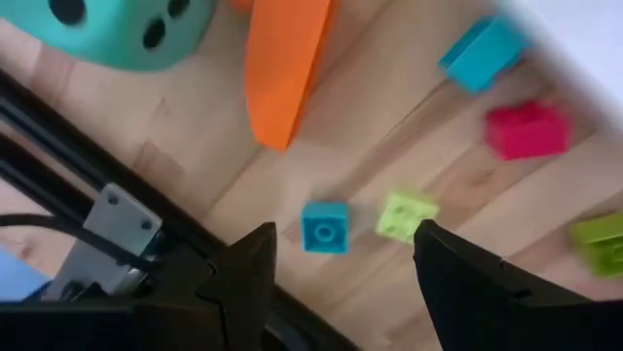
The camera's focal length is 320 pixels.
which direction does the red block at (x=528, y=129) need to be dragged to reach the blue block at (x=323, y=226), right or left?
left

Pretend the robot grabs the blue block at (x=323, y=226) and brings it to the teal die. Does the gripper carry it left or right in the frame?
left

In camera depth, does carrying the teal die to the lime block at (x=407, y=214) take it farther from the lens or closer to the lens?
farther

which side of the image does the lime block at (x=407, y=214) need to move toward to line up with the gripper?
left

